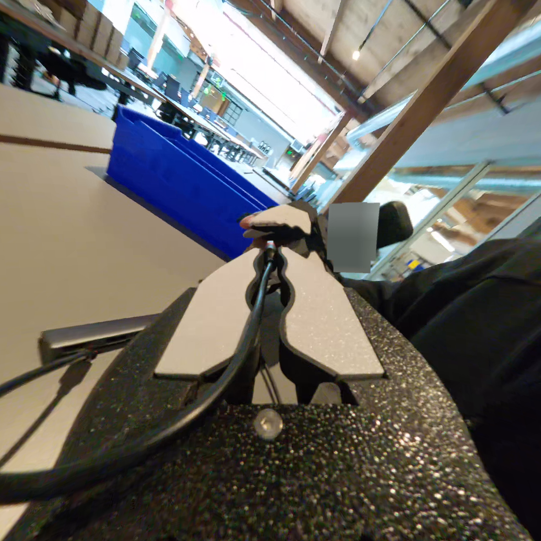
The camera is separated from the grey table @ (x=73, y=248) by 21.2 centimeters.
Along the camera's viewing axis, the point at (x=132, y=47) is 447.8 centimeters out.
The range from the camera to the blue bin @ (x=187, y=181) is 35.1 centimeters.
